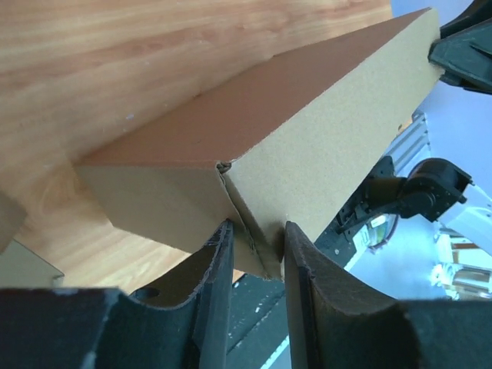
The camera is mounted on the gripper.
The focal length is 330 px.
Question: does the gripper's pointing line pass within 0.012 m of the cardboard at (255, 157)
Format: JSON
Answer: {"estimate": false}

